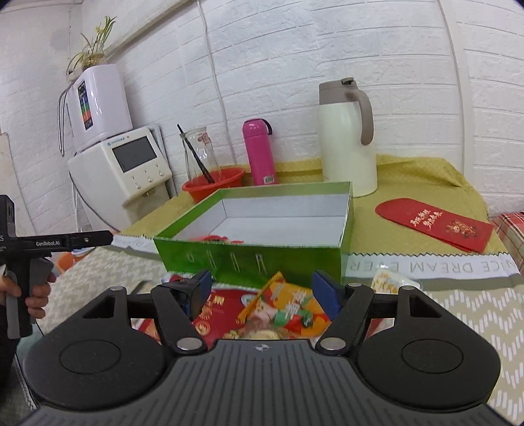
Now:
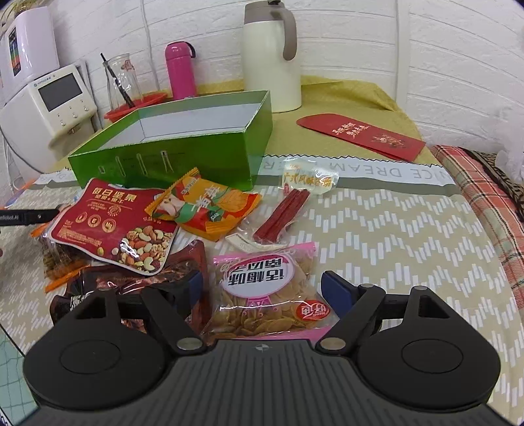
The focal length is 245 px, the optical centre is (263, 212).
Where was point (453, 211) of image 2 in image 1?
[515, 304]
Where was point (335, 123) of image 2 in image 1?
[411, 211]
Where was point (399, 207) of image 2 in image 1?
[470, 308]
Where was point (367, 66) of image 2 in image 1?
[436, 140]
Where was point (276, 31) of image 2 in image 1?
[353, 114]
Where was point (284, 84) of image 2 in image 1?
[362, 168]
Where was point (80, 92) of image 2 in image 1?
[155, 156]
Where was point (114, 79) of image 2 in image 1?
[192, 151]
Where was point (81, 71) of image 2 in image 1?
[155, 135]
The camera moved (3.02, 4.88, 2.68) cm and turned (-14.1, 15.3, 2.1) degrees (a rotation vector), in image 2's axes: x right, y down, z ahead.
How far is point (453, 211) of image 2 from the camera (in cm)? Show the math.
In image 1: (515, 304)
Lens distortion: too large to triangulate
Estimated depth ≈ 20.9 cm
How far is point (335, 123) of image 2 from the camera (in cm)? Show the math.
In image 1: (411, 211)
Lens distortion: too large to triangulate
Estimated depth ≈ 41.1 cm
